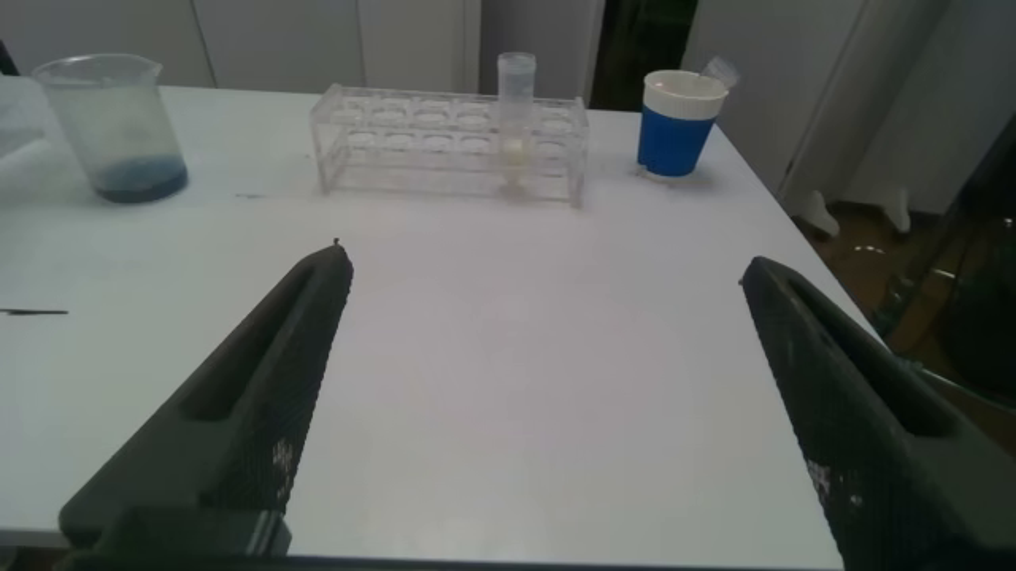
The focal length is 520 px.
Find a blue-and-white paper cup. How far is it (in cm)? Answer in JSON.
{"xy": [683, 97], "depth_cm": 45.7}
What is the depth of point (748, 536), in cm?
25.2
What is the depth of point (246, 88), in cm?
134.7
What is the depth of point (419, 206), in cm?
46.0
